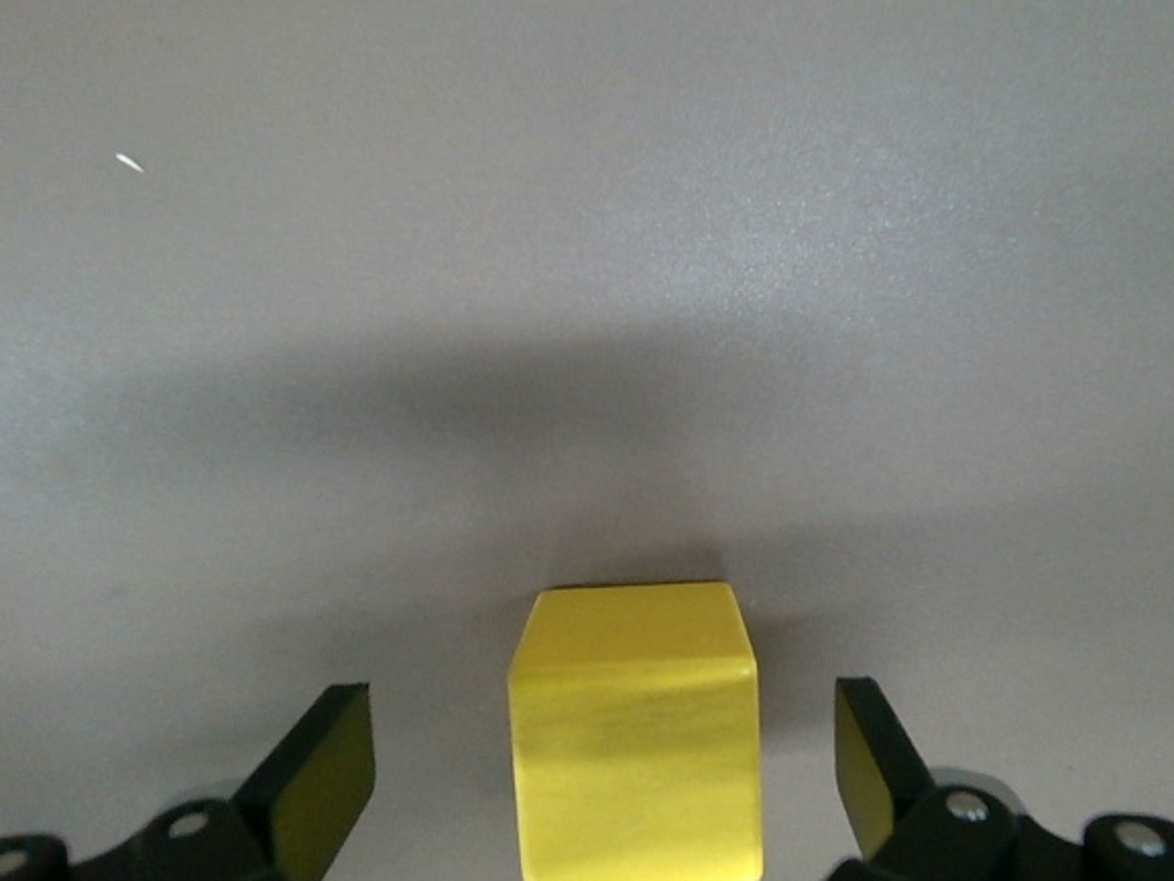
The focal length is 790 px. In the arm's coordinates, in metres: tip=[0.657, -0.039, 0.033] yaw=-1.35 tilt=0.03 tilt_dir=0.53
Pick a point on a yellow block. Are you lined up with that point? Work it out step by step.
Yellow block: pixel (633, 733)
Going straight down, the gripper lands at: (604, 694)
Offset right in the picture ≈ 0.006 m
Offset up in the picture ≈ -0.005 m
Picture right, in the arm's axes = (cos(yaw), sin(yaw)) = (cos(-1.35), sin(-1.35)) = (0.219, -0.976)
Picture up, in the arm's axes = (-sin(yaw), cos(yaw)) = (0.976, 0.219)
Move = offset right × picture right + offset up × picture up = 0.006 × (0.219, -0.976) + (-0.005) × (0.976, 0.219) = (-0.004, -0.007) m
Target = tip + move = (0.657, -0.039) + (-0.004, -0.007) = (0.653, -0.046) m
Distance to move = √((-0.004)² + (-0.007)²) = 0.008 m
Lined up (within 0.02 m)? 0.008 < 0.02, so yes
